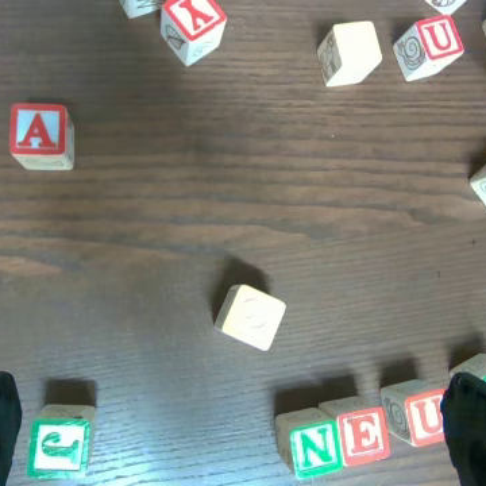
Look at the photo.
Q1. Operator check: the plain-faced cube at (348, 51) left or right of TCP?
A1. right

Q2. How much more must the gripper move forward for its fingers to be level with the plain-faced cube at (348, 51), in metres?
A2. approximately 0.243 metres

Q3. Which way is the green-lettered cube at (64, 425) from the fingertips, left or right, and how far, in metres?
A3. left by 0.085 metres

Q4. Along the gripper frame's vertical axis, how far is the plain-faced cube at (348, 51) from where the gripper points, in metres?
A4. up by 0.059 metres

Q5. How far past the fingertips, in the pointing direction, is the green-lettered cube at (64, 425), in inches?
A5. approximately 3.6 inches

